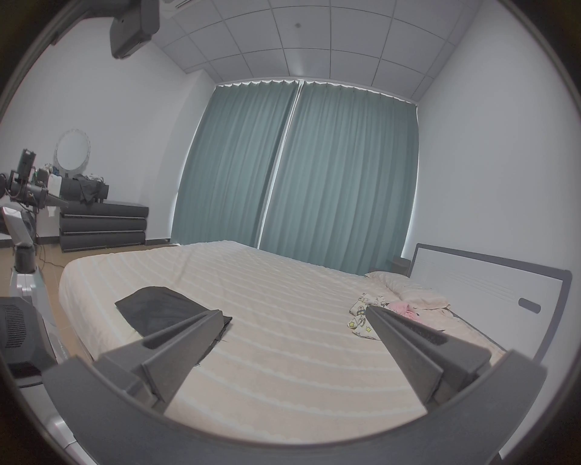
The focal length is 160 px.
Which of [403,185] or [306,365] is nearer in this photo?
[306,365]

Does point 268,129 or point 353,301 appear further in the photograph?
point 268,129

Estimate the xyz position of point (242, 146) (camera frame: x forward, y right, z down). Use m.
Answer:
(1.982, -0.666, -1.209)

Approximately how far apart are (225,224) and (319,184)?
1.351 m

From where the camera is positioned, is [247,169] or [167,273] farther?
[247,169]

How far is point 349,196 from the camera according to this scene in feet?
5.824

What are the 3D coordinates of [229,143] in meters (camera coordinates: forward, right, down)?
(2.011, -0.877, -1.303)

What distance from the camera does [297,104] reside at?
181.5 cm

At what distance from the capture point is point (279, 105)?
186.5 centimetres

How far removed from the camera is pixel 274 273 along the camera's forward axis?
1030 mm

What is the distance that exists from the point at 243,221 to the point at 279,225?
1.616ft

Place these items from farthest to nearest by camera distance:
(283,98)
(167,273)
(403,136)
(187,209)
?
1. (187,209)
2. (283,98)
3. (403,136)
4. (167,273)

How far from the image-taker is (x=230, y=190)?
203.5 centimetres

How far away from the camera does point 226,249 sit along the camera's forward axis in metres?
1.294

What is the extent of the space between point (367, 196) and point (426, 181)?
2.413 feet

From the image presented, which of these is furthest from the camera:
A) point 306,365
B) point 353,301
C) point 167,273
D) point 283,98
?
point 283,98

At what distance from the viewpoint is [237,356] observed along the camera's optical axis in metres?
0.320

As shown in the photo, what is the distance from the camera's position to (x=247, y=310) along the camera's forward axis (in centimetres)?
54.1

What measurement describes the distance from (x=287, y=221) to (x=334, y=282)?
3.379 feet

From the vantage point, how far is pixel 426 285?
41.05 inches

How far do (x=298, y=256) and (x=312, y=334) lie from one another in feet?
4.686

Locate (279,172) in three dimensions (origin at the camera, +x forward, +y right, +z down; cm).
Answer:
(189.4, -12.9, -76.3)

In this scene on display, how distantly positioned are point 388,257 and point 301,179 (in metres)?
1.465
